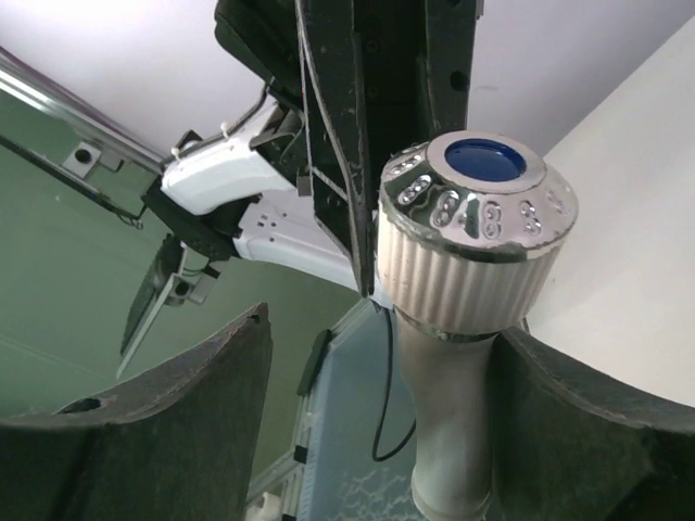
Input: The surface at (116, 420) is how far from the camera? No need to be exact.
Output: About 7cm.
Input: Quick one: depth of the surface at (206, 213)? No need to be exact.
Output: About 51cm.
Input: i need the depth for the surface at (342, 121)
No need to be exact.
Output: About 17cm.
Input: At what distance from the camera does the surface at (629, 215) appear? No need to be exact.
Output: About 48cm.
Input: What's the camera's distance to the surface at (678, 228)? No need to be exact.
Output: About 42cm.
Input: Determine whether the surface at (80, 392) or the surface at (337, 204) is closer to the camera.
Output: The surface at (337, 204).
